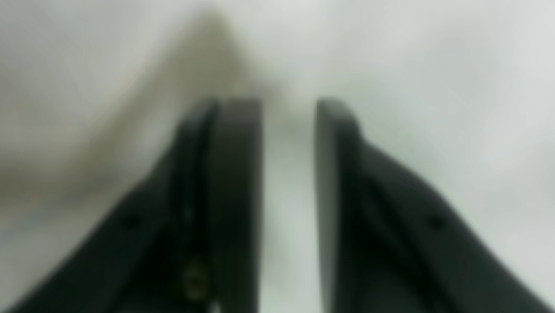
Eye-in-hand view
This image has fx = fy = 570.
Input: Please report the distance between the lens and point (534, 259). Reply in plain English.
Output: The camera sees point (534, 259) at a depth of 14.9 centimetres.
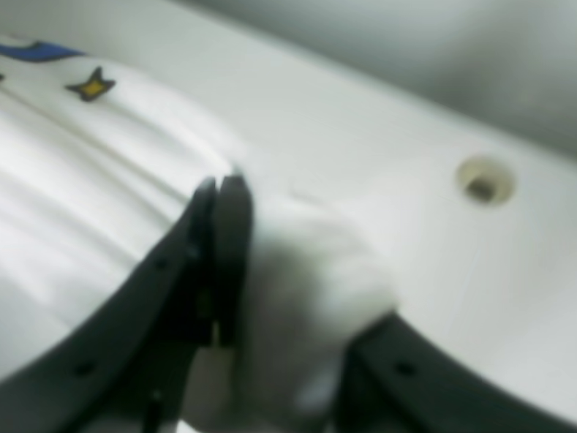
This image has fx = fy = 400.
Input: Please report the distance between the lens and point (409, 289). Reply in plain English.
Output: The camera sees point (409, 289) at a depth of 42.1 centimetres.
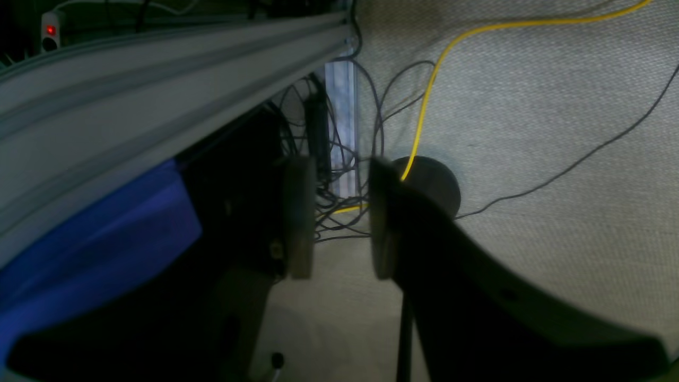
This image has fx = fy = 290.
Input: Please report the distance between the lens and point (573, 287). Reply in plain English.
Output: The camera sees point (573, 287) at a depth of 81.6 centimetres.
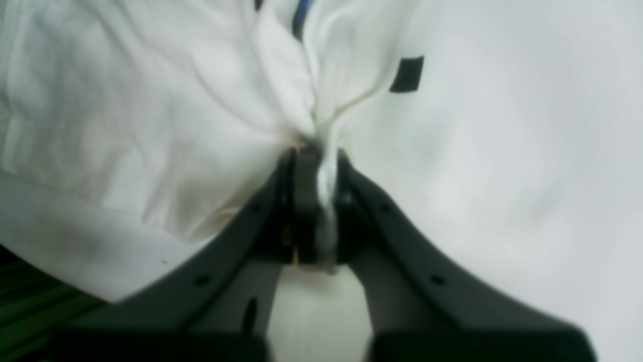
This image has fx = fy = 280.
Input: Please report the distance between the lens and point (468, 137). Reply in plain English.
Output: The camera sees point (468, 137) at a depth of 15.0 centimetres.
